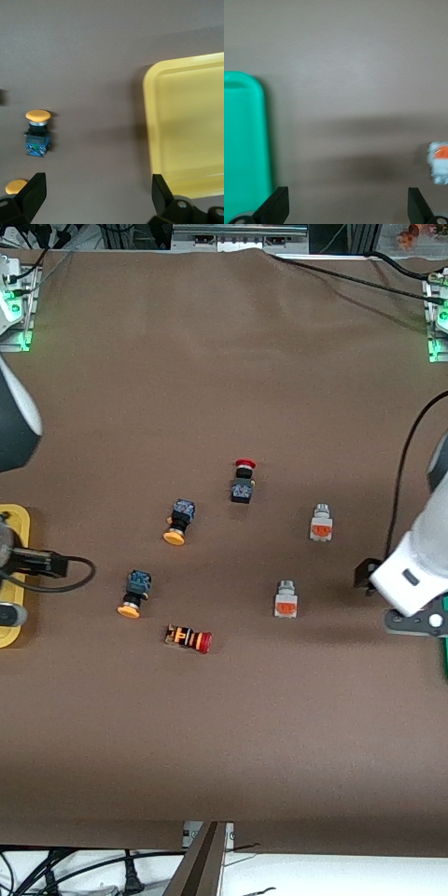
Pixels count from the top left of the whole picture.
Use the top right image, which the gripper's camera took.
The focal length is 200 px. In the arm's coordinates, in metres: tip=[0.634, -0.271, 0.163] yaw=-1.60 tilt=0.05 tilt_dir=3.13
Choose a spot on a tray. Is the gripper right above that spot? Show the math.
Tray: at (224, 144)
Where the gripper would land: (355, 139)
Gap right in the image ≈ -0.217 m
Gap up in the image ≈ -0.004 m
Image right, in the arm's axes = (cos(yaw), sin(yaw)) = (cos(-1.60), sin(-1.60)) = (-0.029, -1.000)
Image up, in the arm's axes = (-sin(yaw), cos(yaw)) = (1.000, -0.029)
Move = gap right · image right + gap up · image up = -0.217 · (-0.029, -1.000) + (-0.004) · (1.000, -0.029) = (0.002, 0.217) m
Goal = tip + move = (0.634, -0.271) + (0.002, 0.217) = (0.636, -0.054) m
Length of the move = √(0.002² + 0.217²) = 0.217 m
Lined up (within 0.02 m)? 0.217 ≥ 0.02, so no
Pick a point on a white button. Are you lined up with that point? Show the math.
White button: at (443, 162)
Where the gripper would land: (355, 139)
Gap right in the image ≈ 0.134 m
Gap up in the image ≈ -0.031 m
Image right, in the arm's axes = (cos(yaw), sin(yaw)) = (cos(-1.60), sin(-1.60)) = (-0.029, -1.000)
Image up, in the arm's axes = (-sin(yaw), cos(yaw)) = (1.000, -0.029)
Move = gap right · image right + gap up · image up = 0.134 · (-0.029, -1.000) + (-0.031) · (1.000, -0.029) = (-0.035, -0.133) m
Goal = tip + move = (0.634, -0.271) + (-0.035, -0.133) = (0.599, -0.404) m
Length of the move = √((-0.035)² + (-0.133)²) = 0.138 m
Lined up (within 0.02 m)? 0.138 ≥ 0.02, so no
